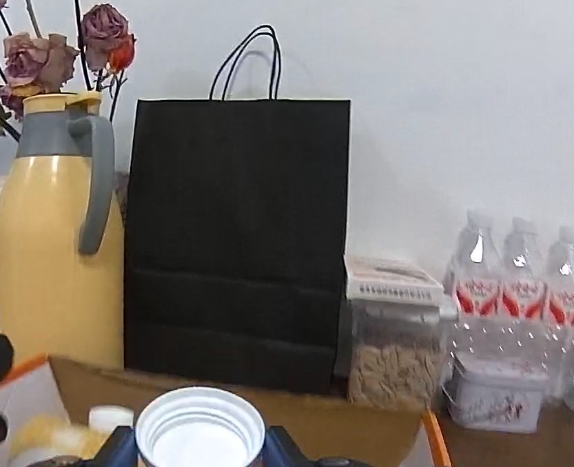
What depth does the camera see the surface at column 538, row 228 at, in meters?
0.61

Would you say the open cardboard box at pixel column 316, row 419 is behind the surface at column 456, row 346, depth-wise, from the camera's view? Reply YES or NO.
NO

What is the depth value of the surface at column 508, row 128, in meters?
0.62

Say how far the surface at column 549, row 221 is from the open cardboard box at pixel column 316, row 419. Measure in meters.
0.44

Depth to the surface at column 485, row 97, please. Measure in meters.
0.62

